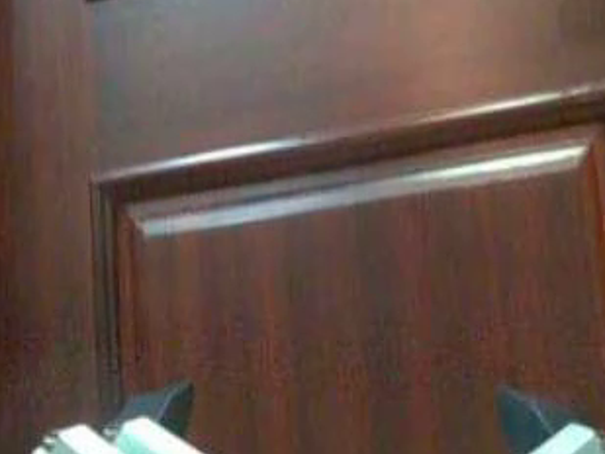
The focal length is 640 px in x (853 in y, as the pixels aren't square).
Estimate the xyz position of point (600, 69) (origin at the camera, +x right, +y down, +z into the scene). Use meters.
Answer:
(0.240, -0.096, 0.502)

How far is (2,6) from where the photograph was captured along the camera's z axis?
1.965 feet

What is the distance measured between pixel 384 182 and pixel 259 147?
0.110 m

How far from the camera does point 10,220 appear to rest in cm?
58.5

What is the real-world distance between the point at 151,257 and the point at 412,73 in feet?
0.836

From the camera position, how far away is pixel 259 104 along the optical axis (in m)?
0.553

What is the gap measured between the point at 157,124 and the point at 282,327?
17.6cm

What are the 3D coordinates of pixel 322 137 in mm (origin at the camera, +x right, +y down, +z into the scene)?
(18, -58, 540)

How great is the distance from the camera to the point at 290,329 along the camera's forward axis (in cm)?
53.6

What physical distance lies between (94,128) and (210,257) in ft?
0.462

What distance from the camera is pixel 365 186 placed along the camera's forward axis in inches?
20.97

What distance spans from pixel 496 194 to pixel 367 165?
10.6 centimetres

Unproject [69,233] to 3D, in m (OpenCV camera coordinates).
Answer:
(-0.207, 0.003, 0.575)

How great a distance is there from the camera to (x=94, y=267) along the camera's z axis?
0.569 meters

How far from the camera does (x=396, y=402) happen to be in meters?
0.516

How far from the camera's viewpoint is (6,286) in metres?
0.580

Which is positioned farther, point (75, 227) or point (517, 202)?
point (75, 227)

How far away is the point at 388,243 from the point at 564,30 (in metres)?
0.194

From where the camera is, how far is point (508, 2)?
1.706ft

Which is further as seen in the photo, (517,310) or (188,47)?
(188,47)
